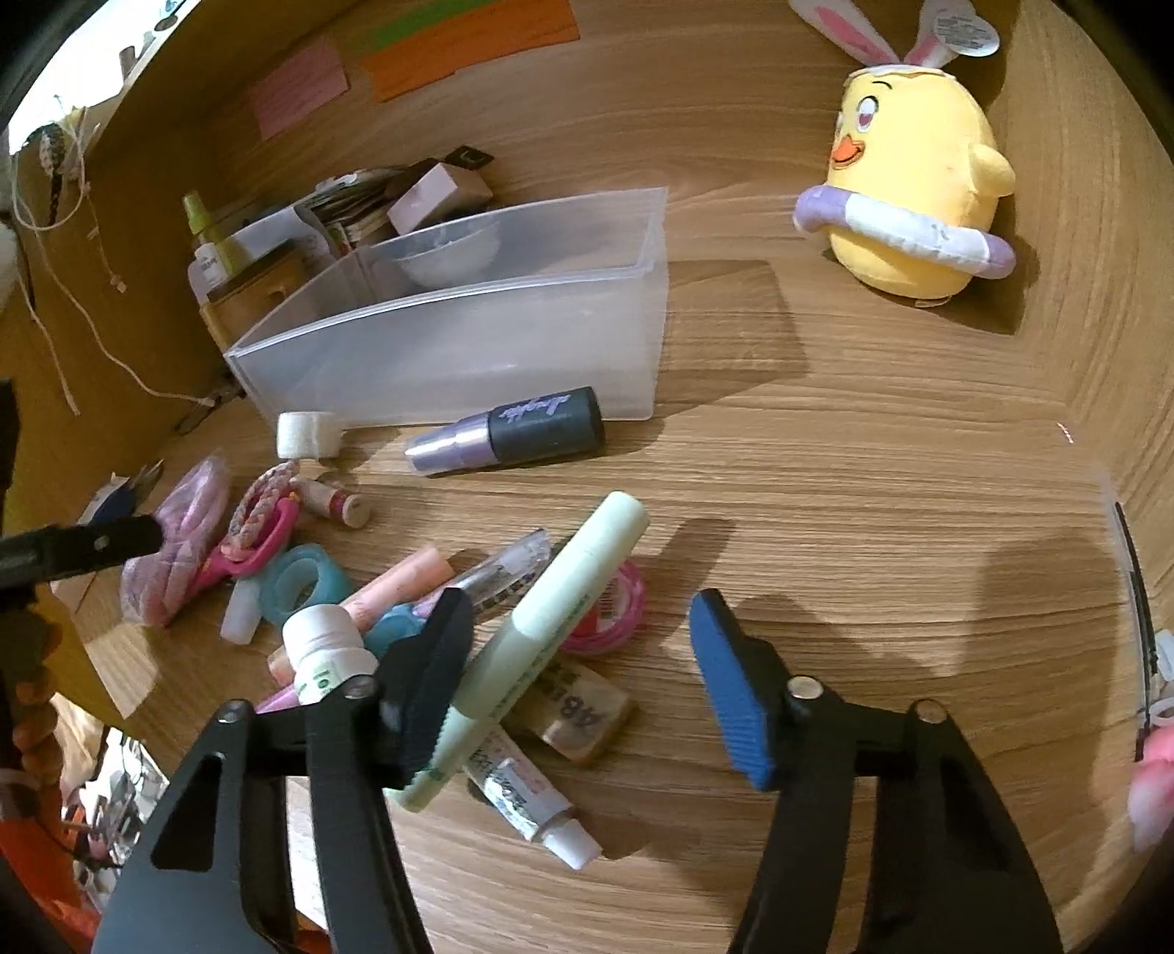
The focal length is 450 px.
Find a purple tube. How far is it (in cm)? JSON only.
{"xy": [509, 434], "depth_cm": 18.0}
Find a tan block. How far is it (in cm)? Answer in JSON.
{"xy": [579, 716], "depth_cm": 10.8}
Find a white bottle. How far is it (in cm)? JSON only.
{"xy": [326, 657], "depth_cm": 10.8}
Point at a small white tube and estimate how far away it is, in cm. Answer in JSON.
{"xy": [525, 795], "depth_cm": 9.1}
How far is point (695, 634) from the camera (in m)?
0.107
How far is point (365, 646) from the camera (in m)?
0.125
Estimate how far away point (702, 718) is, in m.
0.110
